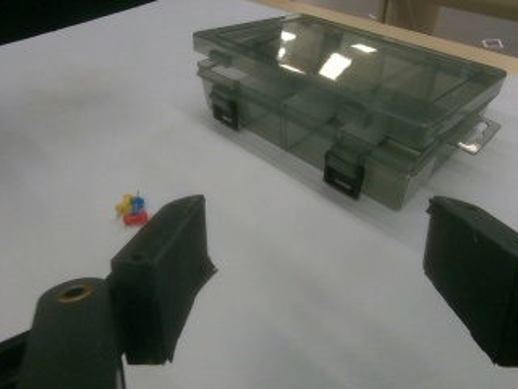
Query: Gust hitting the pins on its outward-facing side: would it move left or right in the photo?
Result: Right
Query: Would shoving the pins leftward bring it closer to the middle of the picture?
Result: No
